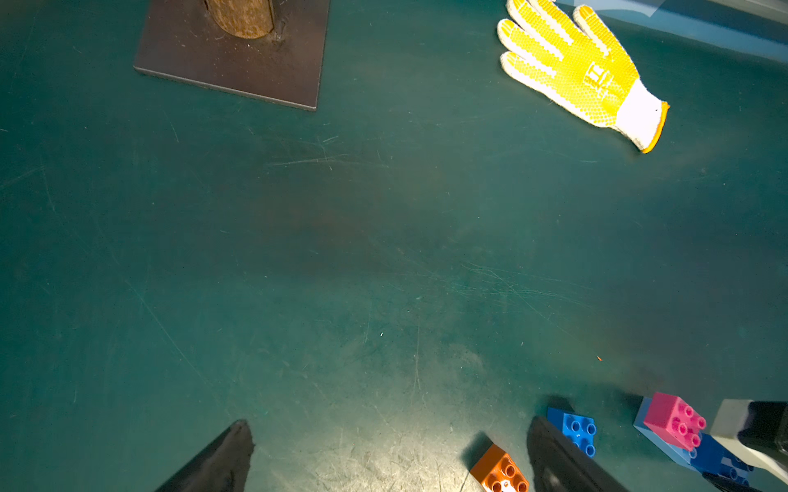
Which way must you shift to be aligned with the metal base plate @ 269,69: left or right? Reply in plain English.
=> Horizontally, the metal base plate @ 269,69 is offset from the gripper to the left.
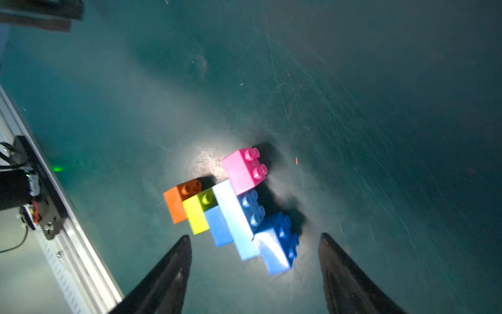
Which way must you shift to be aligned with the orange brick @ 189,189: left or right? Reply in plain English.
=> Horizontally, the orange brick @ 189,189 is offset from the gripper to the left.
